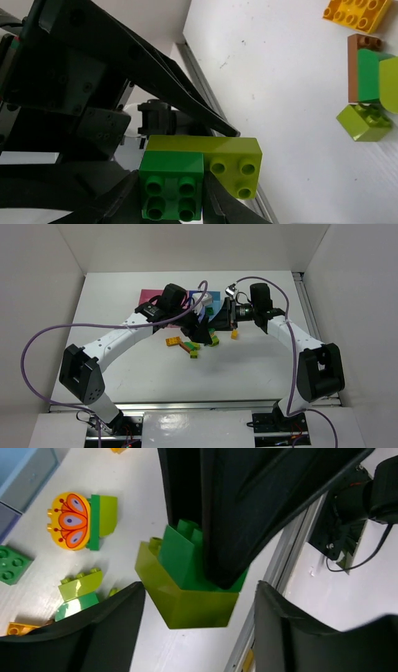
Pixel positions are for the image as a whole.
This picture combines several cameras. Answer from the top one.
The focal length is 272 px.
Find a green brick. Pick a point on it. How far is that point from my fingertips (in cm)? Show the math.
Where the fingertips would meet: pixel (172, 175), depth ≈ 14.9 cm
Green brick: pixel (171, 184), depth ≈ 13.3 cm
Ahead = object depth - fingertip depth = 13.3 - 14.9 = -1.6 cm
Right of the fingertips ≈ 0.0 cm
Down from the fingertips ≈ 0.2 cm
Distance = √(ahead² + right² + down²) = √((-1.6)² + 0.0² + 0.2²) = 1.6 cm
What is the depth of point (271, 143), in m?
0.405
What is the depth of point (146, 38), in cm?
76.3
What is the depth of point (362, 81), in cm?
24.2
